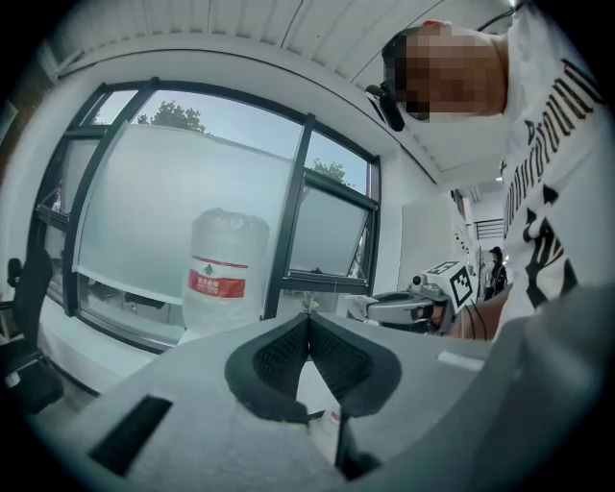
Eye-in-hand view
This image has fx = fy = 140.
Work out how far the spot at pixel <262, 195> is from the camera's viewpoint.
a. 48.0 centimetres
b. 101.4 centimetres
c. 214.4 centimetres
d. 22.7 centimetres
b. 101.4 centimetres
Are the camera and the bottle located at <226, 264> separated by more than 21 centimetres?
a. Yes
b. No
a. Yes
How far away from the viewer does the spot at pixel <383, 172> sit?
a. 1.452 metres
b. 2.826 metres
a. 1.452 metres
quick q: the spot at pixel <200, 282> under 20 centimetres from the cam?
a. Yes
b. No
b. No
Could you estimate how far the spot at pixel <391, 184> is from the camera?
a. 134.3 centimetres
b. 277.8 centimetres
a. 134.3 centimetres
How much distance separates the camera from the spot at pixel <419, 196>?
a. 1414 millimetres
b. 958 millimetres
a. 1414 millimetres
